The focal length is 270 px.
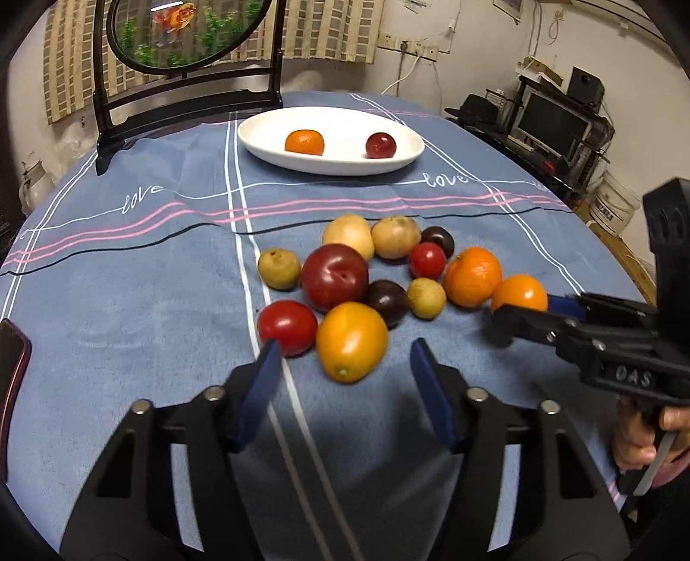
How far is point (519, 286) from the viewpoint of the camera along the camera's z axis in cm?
13.4

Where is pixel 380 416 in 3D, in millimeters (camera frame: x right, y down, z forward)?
(18, 72, 119)

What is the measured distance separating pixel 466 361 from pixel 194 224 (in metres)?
0.222

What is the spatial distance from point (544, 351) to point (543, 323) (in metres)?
0.076

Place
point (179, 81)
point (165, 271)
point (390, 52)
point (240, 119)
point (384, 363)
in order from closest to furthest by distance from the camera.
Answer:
point (384, 363) < point (165, 271) < point (179, 81) < point (240, 119) < point (390, 52)

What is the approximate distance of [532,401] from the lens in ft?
0.412

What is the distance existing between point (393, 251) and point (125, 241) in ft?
0.762

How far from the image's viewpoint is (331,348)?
11.9cm

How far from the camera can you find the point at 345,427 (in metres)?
0.114

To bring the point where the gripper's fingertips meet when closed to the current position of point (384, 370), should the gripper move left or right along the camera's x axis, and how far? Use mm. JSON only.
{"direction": "right", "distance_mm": 22}

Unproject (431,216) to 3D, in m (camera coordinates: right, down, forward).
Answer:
(0.086, -0.057, 0.249)

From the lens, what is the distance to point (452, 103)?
114.7 centimetres

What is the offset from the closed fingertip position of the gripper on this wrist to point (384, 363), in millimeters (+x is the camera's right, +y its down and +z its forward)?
(23, 16, 14)

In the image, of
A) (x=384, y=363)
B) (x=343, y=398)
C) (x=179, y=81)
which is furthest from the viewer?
(x=179, y=81)

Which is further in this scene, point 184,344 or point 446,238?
point 446,238

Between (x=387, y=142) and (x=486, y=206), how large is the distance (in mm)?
141

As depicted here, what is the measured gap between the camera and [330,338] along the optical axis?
121 mm

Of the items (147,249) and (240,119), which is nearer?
(147,249)

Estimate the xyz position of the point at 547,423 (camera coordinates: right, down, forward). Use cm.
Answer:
(6.1, 4.5, 5.2)

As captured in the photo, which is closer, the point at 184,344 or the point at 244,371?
the point at 244,371

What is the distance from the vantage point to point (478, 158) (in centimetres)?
38.6

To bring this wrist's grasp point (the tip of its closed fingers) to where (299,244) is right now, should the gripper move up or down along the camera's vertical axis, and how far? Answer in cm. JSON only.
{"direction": "up", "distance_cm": 5.8}

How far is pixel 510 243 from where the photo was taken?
0.785ft

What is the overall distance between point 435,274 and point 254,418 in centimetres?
14.4

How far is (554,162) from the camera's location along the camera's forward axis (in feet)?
2.706

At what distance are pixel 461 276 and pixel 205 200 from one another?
237mm

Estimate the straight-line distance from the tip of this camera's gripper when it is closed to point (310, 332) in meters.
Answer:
0.018
